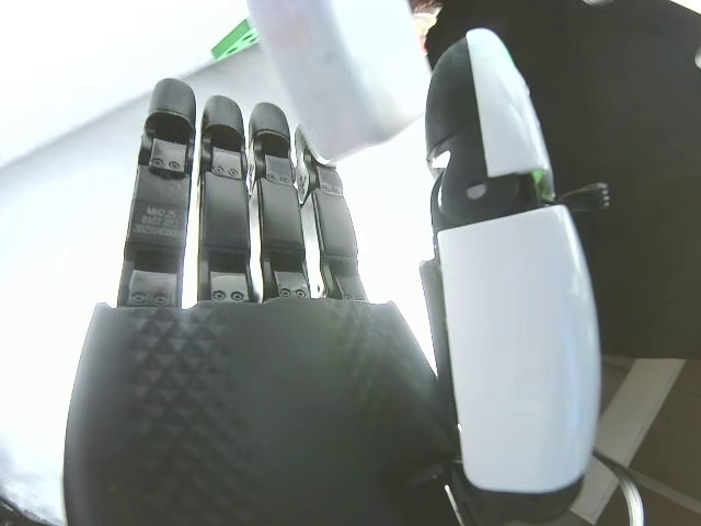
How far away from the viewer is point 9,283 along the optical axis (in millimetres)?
355

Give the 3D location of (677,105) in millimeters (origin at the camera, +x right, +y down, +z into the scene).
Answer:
(492, -286, 547)

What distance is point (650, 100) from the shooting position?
1.831 feet

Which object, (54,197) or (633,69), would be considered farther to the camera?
(633,69)

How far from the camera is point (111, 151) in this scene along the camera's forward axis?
371mm

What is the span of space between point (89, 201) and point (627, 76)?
0.761 metres

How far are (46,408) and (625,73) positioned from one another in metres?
0.907

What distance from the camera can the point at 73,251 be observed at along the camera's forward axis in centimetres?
37.2

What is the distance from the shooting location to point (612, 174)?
64.2cm

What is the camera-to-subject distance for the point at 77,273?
37.6 centimetres

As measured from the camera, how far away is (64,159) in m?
0.355

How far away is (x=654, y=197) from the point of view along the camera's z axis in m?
0.637

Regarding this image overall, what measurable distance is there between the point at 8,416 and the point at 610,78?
36.57 inches

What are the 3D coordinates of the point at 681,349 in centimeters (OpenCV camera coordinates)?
(71.6, 13.4, 79.3)

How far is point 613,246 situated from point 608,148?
0.677 feet

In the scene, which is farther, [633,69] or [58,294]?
[633,69]

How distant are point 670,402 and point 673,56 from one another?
1.844 m

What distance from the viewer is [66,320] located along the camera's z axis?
0.379m

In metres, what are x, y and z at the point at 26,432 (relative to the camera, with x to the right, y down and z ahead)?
(-0.368, 0.157, 0.386)

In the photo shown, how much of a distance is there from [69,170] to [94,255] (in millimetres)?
88
